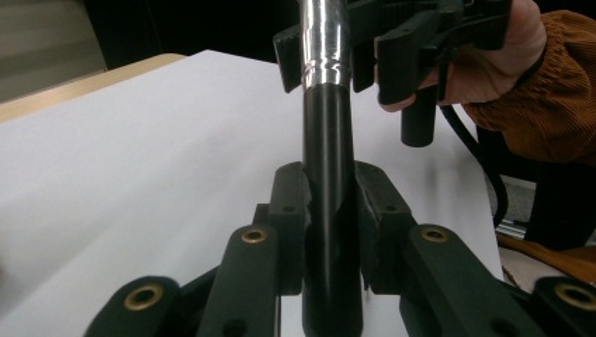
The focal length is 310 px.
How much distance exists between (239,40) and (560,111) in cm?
109.0

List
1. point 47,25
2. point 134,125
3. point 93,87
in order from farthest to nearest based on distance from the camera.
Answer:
point 47,25
point 93,87
point 134,125

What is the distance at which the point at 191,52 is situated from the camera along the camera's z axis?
129.9 centimetres

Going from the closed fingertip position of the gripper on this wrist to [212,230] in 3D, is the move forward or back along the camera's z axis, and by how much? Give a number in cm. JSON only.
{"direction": "forward", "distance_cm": 11.8}

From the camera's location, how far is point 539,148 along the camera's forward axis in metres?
0.287

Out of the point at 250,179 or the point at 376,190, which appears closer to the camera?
the point at 376,190

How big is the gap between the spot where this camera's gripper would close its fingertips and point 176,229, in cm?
15.9

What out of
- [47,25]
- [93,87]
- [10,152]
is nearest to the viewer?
[10,152]

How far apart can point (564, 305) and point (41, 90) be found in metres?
1.827

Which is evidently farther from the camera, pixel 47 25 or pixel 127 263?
pixel 47 25

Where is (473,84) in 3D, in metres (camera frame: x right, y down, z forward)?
(0.142, -0.068, 0.246)

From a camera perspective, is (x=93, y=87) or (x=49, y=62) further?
(x=49, y=62)

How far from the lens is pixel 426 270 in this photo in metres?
0.058

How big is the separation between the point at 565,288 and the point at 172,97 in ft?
1.447

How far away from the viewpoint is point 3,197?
240 mm

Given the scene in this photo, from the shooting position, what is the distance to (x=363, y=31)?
0.179 meters

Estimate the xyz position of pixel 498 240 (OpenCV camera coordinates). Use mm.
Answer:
(206, 75, 313)

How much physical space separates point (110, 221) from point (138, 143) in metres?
0.114

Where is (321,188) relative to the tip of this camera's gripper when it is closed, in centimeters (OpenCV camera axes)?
(-0.3, -0.2, -2.8)

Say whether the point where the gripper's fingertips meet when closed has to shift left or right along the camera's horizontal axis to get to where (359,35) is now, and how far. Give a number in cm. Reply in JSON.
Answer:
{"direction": "right", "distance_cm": 2.6}

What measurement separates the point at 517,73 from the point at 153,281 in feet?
0.926

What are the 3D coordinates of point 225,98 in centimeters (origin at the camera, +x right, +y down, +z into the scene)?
(-10.3, -9.8, 42.9)

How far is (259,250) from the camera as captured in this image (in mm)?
64

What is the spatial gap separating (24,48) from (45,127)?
1347mm

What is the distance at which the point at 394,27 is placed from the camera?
7.33 inches

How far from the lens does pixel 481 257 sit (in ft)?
0.762

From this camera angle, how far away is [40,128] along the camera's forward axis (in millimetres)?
325
